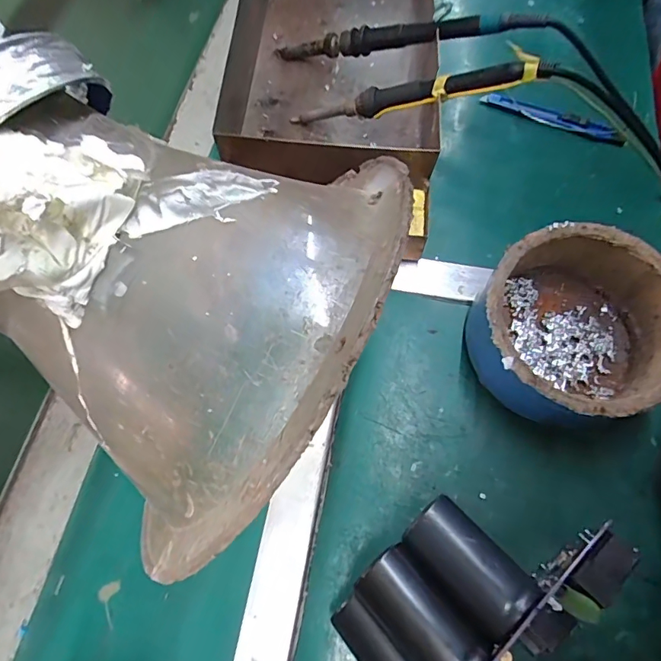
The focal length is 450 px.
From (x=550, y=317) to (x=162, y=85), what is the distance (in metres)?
0.546

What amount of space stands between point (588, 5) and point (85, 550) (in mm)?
721

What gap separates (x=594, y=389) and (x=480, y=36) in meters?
0.284

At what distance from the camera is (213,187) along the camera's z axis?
0.554ft

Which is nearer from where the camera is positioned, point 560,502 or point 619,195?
point 560,502

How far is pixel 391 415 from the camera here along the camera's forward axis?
315 millimetres

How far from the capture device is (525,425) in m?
0.309

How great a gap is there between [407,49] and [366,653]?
1.426 feet

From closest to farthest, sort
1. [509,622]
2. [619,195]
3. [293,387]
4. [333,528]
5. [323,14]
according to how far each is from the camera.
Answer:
1. [293,387]
2. [509,622]
3. [333,528]
4. [619,195]
5. [323,14]

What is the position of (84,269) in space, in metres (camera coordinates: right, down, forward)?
(-0.079, -0.020, 0.144)

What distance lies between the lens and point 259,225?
6.44 inches

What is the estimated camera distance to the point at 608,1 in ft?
1.807

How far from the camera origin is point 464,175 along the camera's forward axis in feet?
1.264

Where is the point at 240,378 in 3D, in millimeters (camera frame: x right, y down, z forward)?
(-30, 16, 148)

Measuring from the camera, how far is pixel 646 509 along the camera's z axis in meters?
0.292

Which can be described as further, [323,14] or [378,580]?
[323,14]

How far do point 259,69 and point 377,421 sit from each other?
356mm

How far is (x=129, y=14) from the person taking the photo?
0.521 metres

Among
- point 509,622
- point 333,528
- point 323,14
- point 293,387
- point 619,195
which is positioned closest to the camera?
point 293,387

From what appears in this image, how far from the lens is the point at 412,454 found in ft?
0.999

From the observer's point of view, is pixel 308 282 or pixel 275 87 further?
pixel 275 87

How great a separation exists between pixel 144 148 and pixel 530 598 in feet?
0.844

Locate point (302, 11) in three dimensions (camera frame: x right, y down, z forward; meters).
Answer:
(-0.029, -0.332, 0.468)
